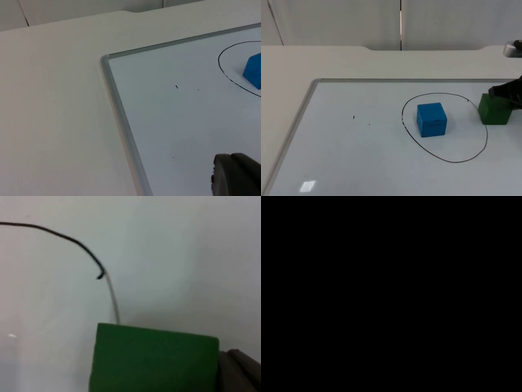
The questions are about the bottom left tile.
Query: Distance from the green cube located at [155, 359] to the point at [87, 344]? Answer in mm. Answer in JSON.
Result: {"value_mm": 73}
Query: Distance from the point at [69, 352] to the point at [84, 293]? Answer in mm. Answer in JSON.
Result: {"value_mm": 39}
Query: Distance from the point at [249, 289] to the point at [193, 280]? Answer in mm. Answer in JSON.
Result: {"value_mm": 35}
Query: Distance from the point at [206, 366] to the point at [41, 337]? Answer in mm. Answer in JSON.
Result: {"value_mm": 109}
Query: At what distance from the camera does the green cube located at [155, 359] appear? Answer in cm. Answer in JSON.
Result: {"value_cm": 9.6}
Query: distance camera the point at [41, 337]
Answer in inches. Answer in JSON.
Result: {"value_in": 6.4}
